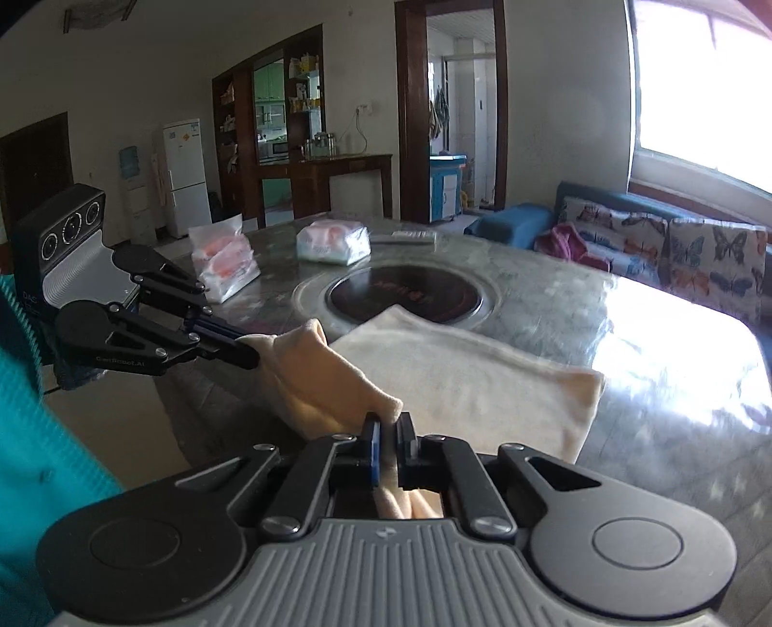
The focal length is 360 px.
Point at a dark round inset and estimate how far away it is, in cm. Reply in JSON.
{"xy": [406, 294], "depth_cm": 55.2}
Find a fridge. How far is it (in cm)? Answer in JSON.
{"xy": [186, 174], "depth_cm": 358.4}
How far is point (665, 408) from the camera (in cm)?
29.9
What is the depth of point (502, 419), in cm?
30.7
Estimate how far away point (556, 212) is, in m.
1.787
